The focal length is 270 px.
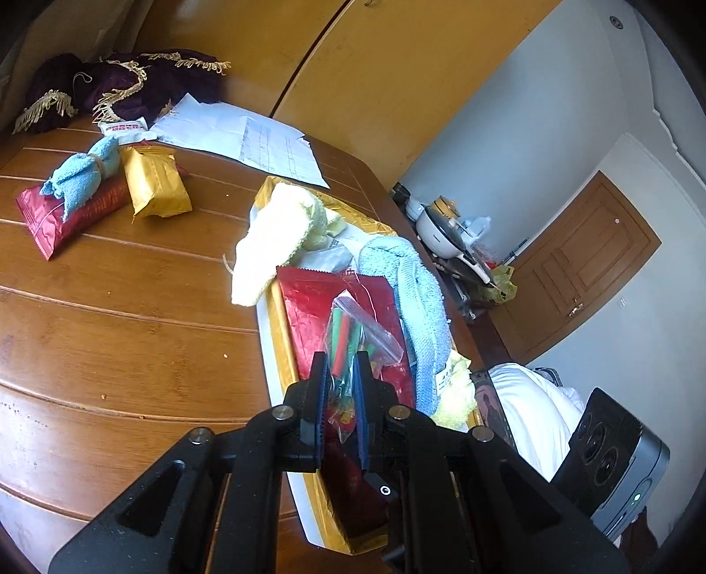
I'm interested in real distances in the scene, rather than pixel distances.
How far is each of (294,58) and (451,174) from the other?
1380 mm

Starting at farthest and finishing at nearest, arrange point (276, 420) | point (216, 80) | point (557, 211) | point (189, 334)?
point (557, 211)
point (216, 80)
point (189, 334)
point (276, 420)

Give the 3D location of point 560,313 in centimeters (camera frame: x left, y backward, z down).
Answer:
(-215.9, -201.3, 24.0)

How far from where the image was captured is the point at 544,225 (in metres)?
2.175

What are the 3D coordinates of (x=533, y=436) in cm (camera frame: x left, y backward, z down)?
(-68.0, -66.7, 51.8)

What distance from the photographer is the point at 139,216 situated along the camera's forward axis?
0.182 metres

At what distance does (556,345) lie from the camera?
200.0cm

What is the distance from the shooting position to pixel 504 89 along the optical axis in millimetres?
1076

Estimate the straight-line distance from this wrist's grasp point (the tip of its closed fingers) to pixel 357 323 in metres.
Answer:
0.021

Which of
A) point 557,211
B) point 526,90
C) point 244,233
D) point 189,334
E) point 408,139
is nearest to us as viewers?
point 189,334

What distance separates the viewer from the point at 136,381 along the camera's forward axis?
0.117 meters

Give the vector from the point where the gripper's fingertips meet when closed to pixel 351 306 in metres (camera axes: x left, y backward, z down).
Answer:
(-0.006, -0.013, -0.026)

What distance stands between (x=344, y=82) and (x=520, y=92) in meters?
1.483

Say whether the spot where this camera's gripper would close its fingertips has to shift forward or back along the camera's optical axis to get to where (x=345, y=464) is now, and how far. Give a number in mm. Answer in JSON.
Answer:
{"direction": "back", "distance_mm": 19}

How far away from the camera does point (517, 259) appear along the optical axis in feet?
8.042

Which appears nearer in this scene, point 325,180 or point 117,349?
point 117,349

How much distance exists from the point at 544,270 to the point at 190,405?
9.884ft

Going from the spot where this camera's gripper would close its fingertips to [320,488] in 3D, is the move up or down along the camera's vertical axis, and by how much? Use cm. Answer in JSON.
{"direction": "down", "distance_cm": 5.8}

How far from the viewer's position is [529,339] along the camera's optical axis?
2261mm

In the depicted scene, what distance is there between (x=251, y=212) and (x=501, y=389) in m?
0.988

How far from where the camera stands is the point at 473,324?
234.2 centimetres

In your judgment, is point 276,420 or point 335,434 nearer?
point 276,420

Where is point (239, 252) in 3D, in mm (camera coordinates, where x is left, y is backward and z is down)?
(58, -150, -21)

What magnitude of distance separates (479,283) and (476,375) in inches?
49.58

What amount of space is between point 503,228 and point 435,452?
2.507 metres

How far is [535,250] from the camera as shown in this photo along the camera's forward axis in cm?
228.8
